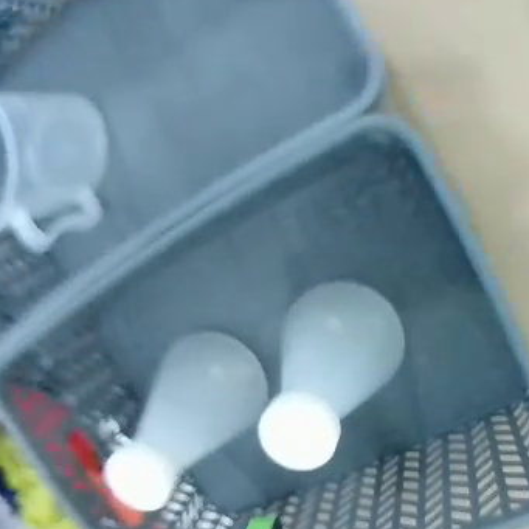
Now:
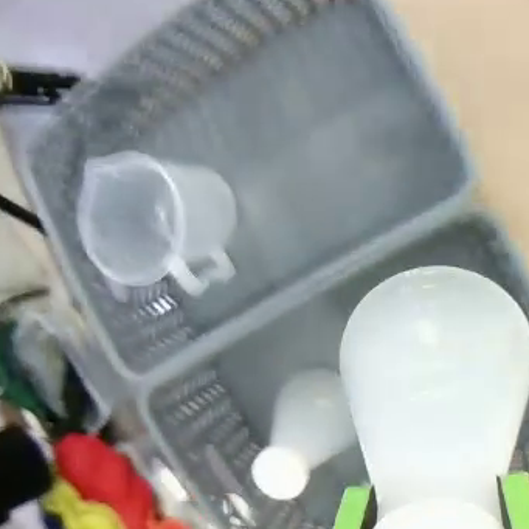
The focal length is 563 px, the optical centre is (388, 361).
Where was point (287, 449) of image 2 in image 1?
[149, 448]
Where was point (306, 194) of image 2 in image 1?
[189, 110]
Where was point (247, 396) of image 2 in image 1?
[129, 364]
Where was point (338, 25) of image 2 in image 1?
out of view
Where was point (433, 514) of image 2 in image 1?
out of view
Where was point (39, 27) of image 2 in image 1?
out of view
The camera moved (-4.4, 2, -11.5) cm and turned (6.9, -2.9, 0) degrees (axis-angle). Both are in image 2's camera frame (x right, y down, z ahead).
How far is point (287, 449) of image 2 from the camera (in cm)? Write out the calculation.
Same point in image 1: (149, 448)
Lens distortion: too large to triangulate
Depth by eye ~ 40.8 cm
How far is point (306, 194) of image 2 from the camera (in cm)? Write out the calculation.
Same point in image 1: (189, 110)
Lens distortion: too large to triangulate
Depth by eye ~ 47.4 cm
